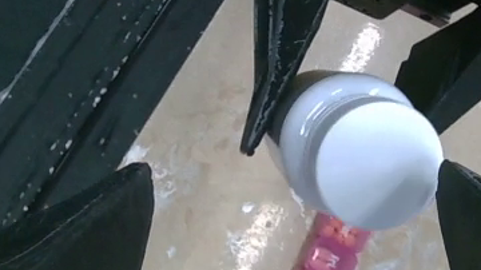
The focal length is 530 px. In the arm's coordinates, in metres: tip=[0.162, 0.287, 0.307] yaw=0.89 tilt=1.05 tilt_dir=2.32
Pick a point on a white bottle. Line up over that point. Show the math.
White bottle: pixel (356, 150)
Where the gripper would land: (280, 176)
Gap right in the image ≈ 0.017 m
Gap up in the image ≈ 0.007 m
Image right, in the arm's axes = (cos(yaw), sin(yaw)) = (cos(0.89), sin(0.89)) = (0.629, 0.777)
Image up, in the arm's axes = (-sin(yaw), cos(yaw)) = (-0.777, 0.629)
Move = gap right × image right + gap up × image up = 0.017 × (0.629, 0.777) + 0.007 × (-0.777, 0.629) = (0.005, 0.018) m
New position = tip + move = (0.162, 0.287) + (0.005, 0.018) = (0.167, 0.305) m
Length of the move = √(0.005² + 0.018²) = 0.019 m
Lined up to begin with (within 0.02 m)? 0.019 < 0.02, so yes
